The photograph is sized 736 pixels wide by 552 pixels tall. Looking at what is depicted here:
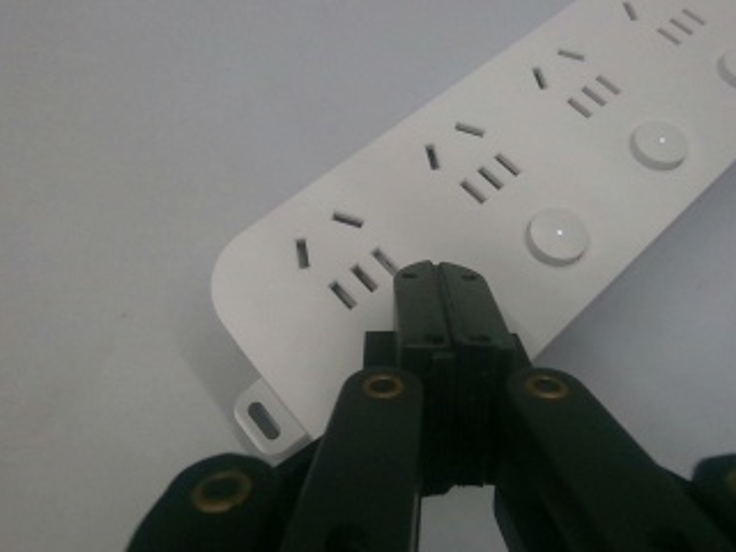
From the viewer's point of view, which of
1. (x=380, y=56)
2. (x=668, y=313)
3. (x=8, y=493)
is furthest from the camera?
(x=380, y=56)

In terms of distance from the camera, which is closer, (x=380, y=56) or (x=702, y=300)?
(x=702, y=300)

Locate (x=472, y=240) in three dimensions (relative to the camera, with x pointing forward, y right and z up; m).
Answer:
(0.119, 0.025, 0.008)

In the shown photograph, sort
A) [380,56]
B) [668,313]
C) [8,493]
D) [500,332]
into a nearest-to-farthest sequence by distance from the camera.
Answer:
[500,332] < [8,493] < [668,313] < [380,56]

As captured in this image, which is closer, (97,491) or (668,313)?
(97,491)

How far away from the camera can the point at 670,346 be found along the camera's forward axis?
0.464ft

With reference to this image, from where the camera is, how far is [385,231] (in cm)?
12.0

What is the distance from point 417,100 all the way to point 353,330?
0.101 metres

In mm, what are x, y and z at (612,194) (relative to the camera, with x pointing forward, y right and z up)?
(124, 62, 21)

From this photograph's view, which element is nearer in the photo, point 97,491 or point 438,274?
point 438,274

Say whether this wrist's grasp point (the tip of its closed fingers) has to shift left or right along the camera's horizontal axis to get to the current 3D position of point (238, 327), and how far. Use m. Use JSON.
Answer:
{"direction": "left", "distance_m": 0.040}

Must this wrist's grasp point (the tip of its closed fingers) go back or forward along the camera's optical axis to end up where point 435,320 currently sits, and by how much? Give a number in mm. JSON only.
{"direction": "back", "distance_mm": 33}

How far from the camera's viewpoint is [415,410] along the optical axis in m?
0.065

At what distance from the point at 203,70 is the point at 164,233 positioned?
0.217 ft

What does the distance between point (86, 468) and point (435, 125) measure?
4.95 inches

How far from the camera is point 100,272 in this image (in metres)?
0.148

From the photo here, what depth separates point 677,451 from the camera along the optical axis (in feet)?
0.427

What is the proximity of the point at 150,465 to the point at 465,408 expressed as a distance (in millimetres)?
92

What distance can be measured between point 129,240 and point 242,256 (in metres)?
0.056

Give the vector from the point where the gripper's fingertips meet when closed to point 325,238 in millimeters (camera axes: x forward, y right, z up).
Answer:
(7, -22, 15)

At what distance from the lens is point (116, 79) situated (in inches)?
6.99

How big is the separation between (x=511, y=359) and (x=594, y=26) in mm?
124

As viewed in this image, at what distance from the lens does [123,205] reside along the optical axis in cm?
15.8

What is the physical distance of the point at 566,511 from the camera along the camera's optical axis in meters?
0.052

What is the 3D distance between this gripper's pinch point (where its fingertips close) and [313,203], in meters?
0.036

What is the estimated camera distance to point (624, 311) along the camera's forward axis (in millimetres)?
145

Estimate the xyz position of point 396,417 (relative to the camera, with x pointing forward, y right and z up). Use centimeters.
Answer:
(6.4, 0.4, -1.8)
